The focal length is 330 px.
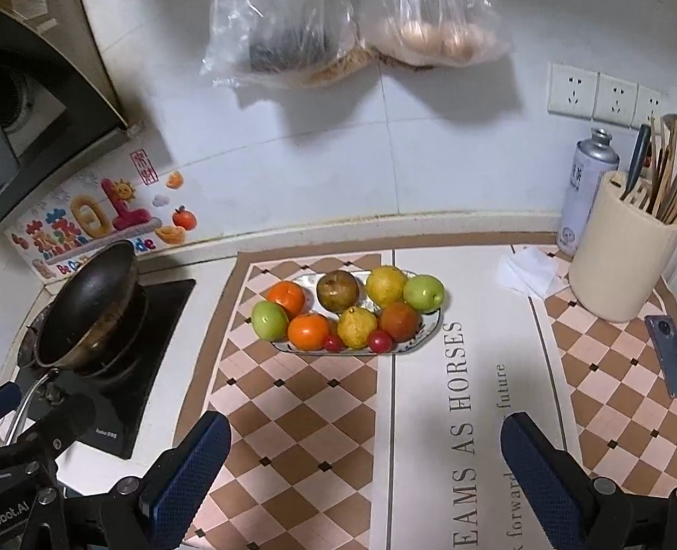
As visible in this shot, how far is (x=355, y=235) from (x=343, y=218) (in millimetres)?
41

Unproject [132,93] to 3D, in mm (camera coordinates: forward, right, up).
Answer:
(450, -374, 340)

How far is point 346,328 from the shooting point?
17.43 inches

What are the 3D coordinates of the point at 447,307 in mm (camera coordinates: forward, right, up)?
(498, 170, -48)

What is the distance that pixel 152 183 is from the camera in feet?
1.968

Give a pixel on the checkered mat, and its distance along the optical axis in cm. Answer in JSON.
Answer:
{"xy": [291, 427], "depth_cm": 41.2}

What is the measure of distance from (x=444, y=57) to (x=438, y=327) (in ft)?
1.229

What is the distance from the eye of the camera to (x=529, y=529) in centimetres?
24.5

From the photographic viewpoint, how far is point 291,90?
463 millimetres

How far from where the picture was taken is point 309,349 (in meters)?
0.458

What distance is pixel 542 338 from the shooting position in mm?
420

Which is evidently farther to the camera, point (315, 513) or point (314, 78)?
point (314, 78)

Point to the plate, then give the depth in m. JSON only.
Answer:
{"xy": [428, 331], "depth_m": 0.447}

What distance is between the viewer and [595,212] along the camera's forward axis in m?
0.379

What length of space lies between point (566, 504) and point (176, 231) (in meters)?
0.788

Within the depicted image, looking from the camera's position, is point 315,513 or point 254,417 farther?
point 254,417

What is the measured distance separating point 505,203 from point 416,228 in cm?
18.1

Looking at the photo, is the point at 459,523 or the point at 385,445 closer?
the point at 459,523

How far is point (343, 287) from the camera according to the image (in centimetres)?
49.1
